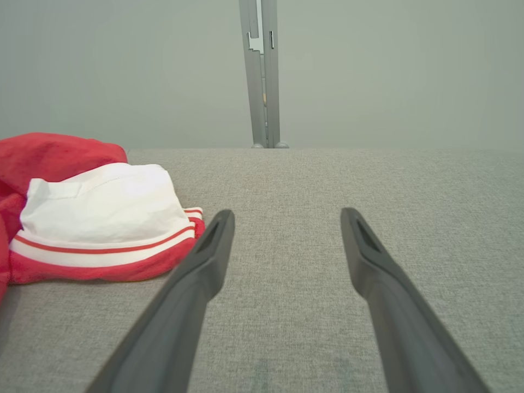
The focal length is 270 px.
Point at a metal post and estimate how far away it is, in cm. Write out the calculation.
Position in the image: (255, 71)
Endpoints: (246, 75), (278, 72)
Size in the image = √((278 − 246)² + (75 − 72)²) = 32 px
True size ≈ 7.7 cm
Distance from the camera = focal length × true size / size in the image = 270 × 7.7 / 32 = 65.0 cm
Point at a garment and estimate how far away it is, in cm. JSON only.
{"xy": [91, 218], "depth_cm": 21.8}
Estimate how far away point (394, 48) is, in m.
0.597
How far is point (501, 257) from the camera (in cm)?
21.7
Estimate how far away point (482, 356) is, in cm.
15.8
